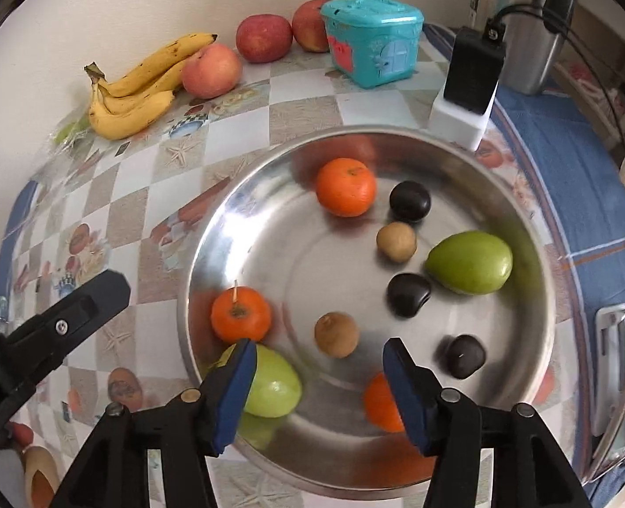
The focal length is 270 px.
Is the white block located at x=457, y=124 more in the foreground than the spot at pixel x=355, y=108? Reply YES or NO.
YES
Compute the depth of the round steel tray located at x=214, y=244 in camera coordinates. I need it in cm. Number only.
16.9
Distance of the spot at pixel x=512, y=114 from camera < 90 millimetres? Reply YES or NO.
NO
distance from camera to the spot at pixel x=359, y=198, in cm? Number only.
16.6
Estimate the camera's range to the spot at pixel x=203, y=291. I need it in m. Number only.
0.162
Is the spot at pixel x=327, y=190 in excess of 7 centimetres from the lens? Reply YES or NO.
YES
